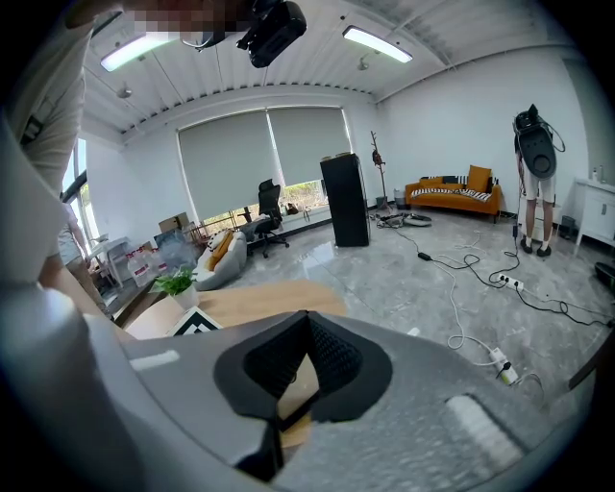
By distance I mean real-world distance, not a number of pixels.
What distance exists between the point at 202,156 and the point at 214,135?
42.5 centimetres

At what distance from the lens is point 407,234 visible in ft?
5.316

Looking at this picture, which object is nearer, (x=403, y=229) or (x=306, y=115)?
(x=403, y=229)

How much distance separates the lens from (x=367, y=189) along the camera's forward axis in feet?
10.073

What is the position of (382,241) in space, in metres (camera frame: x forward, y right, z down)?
(1.621, 0.878, 0.001)

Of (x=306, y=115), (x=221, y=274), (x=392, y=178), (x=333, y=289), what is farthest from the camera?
(x=392, y=178)

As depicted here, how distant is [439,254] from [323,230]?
180.5 centimetres

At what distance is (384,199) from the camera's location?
2.908 metres

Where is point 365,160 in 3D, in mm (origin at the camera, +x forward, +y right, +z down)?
(2878, 1258, -1799)

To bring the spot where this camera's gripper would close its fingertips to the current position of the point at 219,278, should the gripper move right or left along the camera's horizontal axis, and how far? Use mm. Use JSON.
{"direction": "left", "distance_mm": 980}

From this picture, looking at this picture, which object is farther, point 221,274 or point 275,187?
point 275,187

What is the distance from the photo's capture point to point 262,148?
2326mm

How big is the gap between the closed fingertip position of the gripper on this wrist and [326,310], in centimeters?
31.1

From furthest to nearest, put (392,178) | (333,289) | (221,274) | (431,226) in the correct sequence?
(392,178), (431,226), (221,274), (333,289)

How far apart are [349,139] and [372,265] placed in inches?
116.59

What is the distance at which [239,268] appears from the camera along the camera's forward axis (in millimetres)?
1642

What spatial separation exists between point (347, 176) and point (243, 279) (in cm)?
159.4

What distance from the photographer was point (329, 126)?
258.9 centimetres

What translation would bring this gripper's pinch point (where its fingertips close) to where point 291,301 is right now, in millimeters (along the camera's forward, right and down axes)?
(338, -49, 139)

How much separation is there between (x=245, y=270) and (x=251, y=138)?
228.8 centimetres

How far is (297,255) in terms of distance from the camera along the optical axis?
72.59 inches

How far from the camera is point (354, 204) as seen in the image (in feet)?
4.844

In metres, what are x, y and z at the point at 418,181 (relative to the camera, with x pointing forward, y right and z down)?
(2.593, 2.382, -1.319)

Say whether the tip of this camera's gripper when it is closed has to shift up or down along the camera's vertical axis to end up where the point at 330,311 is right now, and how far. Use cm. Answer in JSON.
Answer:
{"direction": "down", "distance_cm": 14.0}

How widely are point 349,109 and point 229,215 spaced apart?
334.5 cm

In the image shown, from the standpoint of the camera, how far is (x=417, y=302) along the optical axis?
750 mm
